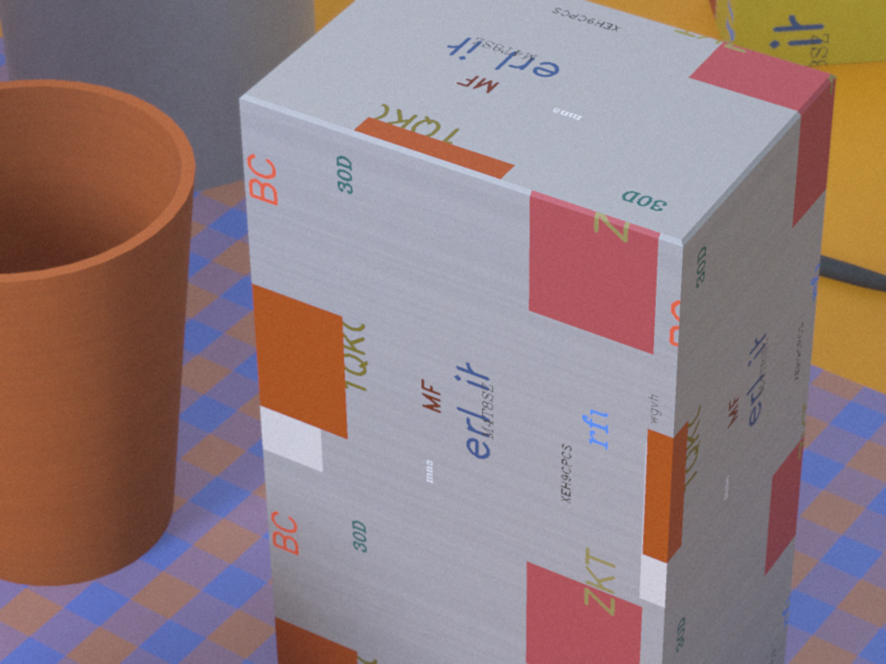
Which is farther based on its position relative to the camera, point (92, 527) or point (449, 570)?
point (92, 527)

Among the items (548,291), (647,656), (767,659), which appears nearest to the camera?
(548,291)

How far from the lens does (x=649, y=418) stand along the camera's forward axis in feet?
1.73

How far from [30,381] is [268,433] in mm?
61

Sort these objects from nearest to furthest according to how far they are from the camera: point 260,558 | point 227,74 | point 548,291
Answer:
point 548,291 → point 260,558 → point 227,74

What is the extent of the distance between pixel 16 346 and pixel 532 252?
14.2 cm

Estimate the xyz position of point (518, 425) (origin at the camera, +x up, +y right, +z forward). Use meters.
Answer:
(-0.018, 0.015, 0.546)

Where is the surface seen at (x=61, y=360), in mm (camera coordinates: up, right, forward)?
(-6, -84, 612)

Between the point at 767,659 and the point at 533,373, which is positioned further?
the point at 767,659

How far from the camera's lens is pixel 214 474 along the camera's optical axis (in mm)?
695

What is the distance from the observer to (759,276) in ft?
1.77

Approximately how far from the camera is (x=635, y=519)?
543 mm

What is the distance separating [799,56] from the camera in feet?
2.74

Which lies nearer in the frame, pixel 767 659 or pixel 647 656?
pixel 647 656

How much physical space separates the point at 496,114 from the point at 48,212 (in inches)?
6.88

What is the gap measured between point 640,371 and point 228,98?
0.28 m

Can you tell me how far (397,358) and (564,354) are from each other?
41mm

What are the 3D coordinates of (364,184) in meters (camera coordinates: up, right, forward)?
(0.028, -0.015, 0.532)

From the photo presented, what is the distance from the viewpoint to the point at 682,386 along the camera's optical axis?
1.707 ft

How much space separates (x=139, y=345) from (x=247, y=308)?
126mm

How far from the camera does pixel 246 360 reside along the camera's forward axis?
28.76 inches

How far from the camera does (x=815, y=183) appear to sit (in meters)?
0.55

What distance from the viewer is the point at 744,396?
554mm
